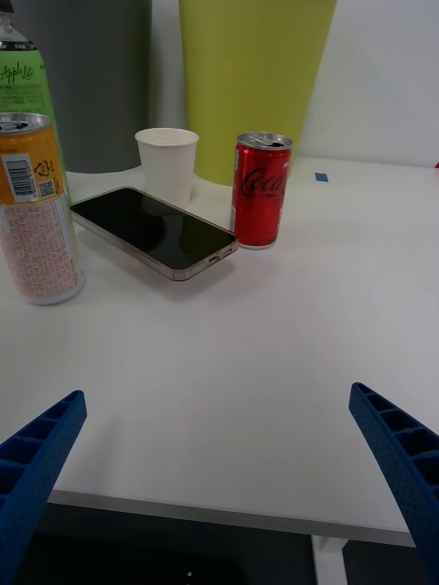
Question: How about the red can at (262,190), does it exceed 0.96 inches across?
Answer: yes

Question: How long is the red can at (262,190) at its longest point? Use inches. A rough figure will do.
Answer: 4

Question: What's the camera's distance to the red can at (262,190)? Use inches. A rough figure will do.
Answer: 13

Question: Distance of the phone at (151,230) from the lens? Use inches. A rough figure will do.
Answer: 13

